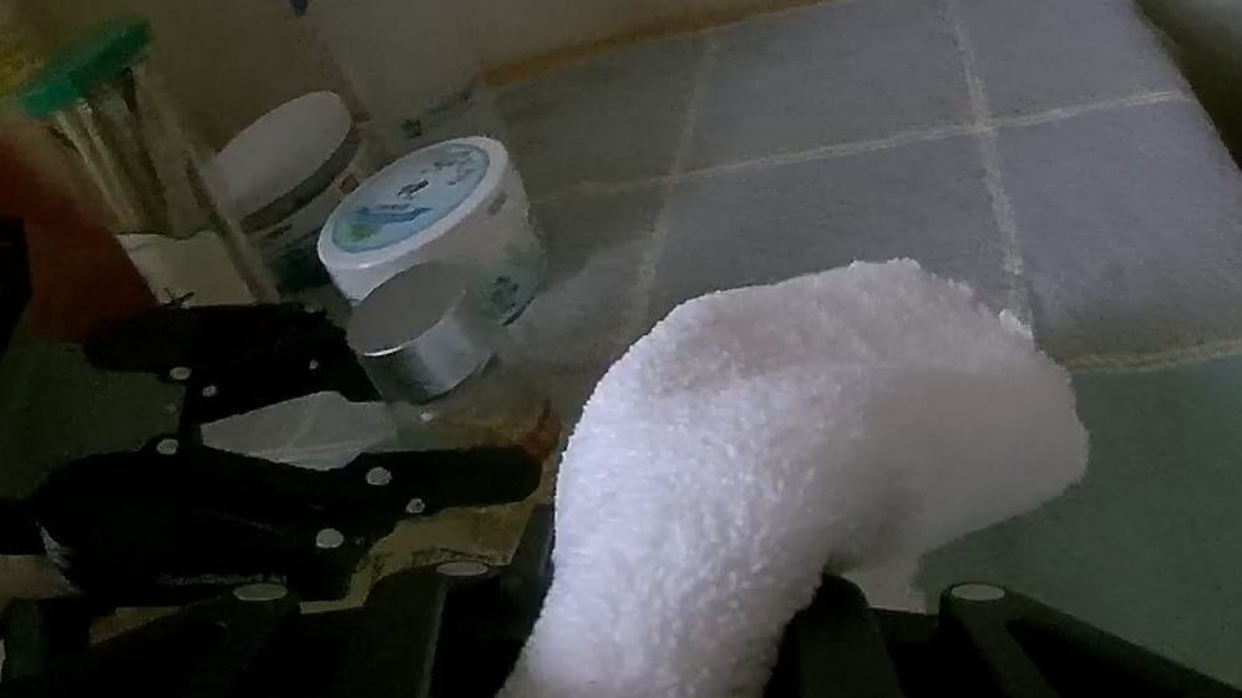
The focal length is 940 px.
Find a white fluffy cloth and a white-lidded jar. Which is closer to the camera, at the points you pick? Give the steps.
White fluffy cloth: pixel (804, 429), depth: about 10.2 cm
White-lidded jar: pixel (444, 205), depth: about 38.6 cm
Depths: 10.2 < 38.6
Closer: white fluffy cloth
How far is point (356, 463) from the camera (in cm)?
24.6
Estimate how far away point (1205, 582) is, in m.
0.199
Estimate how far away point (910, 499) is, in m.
0.106
